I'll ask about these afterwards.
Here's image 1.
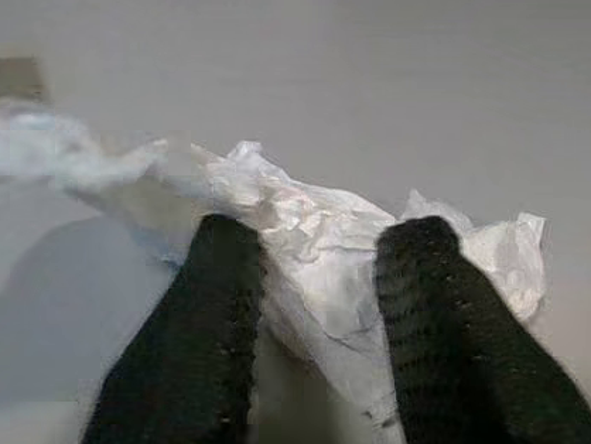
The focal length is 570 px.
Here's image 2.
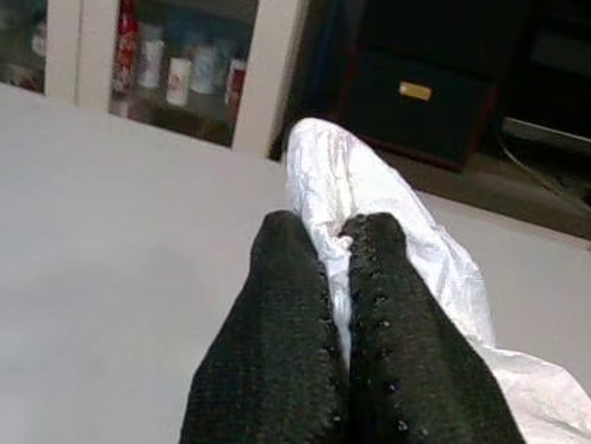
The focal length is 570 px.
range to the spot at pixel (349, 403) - 6.5 centimeters
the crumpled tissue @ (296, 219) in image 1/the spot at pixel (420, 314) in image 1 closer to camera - the spot at pixel (420, 314) in image 1
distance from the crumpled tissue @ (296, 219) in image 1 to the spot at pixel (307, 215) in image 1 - 0.3 centimeters
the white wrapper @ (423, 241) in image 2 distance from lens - 11.1 centimeters
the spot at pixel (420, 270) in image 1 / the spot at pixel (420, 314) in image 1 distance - 0.7 centimeters
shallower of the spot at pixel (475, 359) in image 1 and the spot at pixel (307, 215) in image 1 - the spot at pixel (475, 359) in image 1
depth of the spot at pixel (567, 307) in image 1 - 12.2 centimeters
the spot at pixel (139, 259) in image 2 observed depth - 33.8 centimeters
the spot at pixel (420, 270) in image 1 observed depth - 8.5 centimeters
